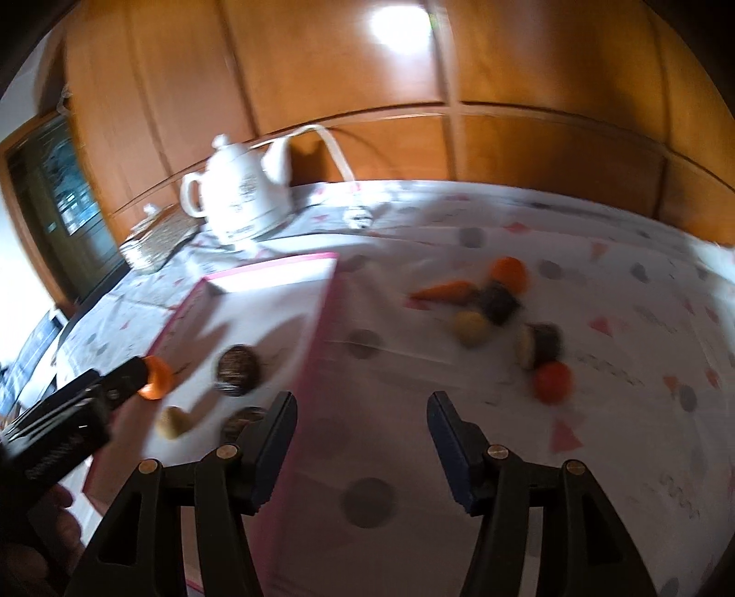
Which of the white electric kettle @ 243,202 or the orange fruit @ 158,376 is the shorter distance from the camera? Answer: The orange fruit
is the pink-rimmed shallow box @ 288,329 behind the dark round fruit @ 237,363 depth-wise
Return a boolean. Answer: True
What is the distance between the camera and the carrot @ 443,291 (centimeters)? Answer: 23.9 centimeters
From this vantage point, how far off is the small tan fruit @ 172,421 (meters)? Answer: 0.177 meters
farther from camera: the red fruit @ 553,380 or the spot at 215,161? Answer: The spot at 215,161
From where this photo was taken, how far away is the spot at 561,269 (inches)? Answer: 9.7 inches
